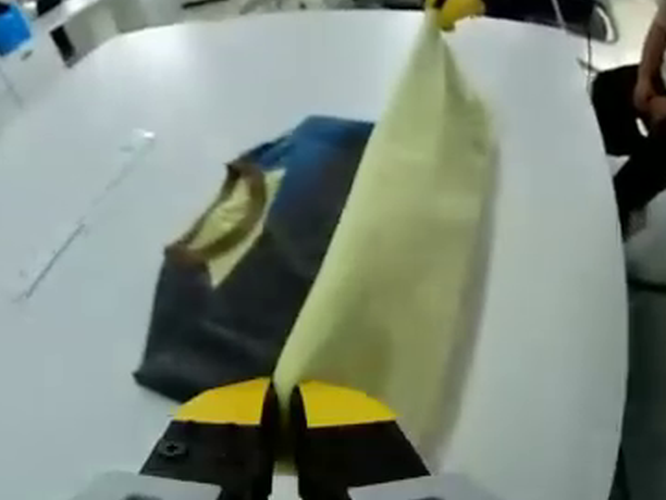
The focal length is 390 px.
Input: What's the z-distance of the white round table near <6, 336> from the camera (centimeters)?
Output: About 31.4 centimeters.
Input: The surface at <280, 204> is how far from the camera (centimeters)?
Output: About 37.0 centimeters.
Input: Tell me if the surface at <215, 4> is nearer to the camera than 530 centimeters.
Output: Yes.
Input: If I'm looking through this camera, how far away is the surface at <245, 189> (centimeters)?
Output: About 38.9 centimeters.
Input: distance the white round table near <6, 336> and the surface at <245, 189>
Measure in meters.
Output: About 0.320 meters.
